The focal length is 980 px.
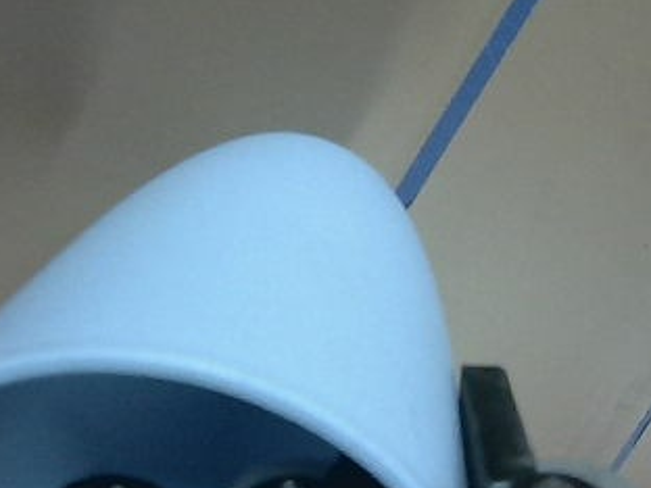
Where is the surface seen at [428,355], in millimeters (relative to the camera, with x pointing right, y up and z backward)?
(16, -17, -151)

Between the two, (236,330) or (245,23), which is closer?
(236,330)

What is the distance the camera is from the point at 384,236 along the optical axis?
17.8 cm

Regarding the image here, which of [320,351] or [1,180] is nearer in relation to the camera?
[320,351]

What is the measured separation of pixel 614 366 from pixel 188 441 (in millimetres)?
278

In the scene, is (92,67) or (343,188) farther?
(92,67)

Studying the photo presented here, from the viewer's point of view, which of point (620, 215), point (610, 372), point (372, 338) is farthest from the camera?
point (610, 372)

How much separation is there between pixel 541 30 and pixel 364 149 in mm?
68

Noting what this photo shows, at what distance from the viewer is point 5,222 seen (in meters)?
0.219

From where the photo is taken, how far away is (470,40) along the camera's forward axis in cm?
27.1

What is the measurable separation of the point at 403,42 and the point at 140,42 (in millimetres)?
76

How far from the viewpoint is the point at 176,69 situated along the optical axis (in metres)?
0.222

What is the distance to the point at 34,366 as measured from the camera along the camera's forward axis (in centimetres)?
11.2

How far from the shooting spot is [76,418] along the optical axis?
0.173 metres

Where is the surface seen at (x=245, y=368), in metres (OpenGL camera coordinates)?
(-0.009, -0.015, -0.117)

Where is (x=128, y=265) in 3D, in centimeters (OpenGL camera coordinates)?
(-2.6, -0.3, -13.2)

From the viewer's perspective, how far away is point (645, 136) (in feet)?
1.142

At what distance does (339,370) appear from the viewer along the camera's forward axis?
125 millimetres

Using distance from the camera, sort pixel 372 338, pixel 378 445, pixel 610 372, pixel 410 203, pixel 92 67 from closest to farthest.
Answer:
pixel 378 445
pixel 372 338
pixel 92 67
pixel 410 203
pixel 610 372

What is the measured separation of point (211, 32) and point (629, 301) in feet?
0.810

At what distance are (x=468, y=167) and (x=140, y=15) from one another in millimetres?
125

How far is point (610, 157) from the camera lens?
13.44 inches
